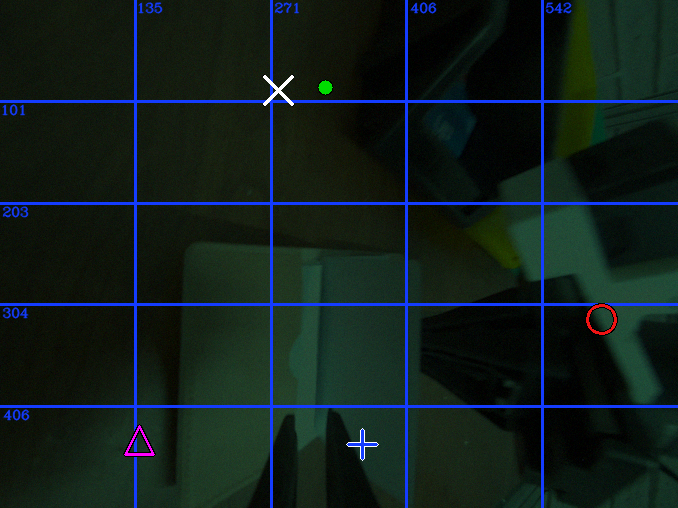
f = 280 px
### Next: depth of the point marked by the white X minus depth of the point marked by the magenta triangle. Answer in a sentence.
Depth-wise, the point marked by the white X exceeds the point marked by the magenta triangle by 4.2 cm.

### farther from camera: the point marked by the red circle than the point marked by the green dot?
no

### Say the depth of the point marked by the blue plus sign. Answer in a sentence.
The z-distance from the camera to the point marked by the blue plus sign is 12.0 cm.

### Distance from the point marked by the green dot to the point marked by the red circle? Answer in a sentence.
The 3D distance between the point marked by the red circle and the point marked by the green dot comes to 17.0 cm.

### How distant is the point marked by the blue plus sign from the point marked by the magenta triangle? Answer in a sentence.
The vector from the point marked by the magenta triangle to the point marked by the blue plus sign has a length of 9.0 cm.

